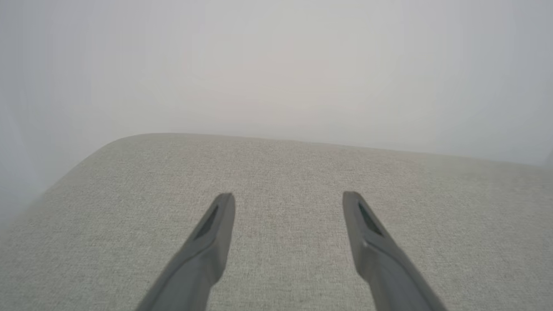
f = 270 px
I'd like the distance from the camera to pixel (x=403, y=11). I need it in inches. The camera is 21in from pixel (x=403, y=11).
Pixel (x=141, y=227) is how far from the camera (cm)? It's about 27cm away.
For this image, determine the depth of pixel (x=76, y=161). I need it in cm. Roughly 71cm from the viewpoint.
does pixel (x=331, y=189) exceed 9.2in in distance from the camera yes
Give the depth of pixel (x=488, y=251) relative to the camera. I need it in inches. Approximately 10in.
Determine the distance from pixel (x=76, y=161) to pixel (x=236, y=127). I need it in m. Looks like 0.43m.
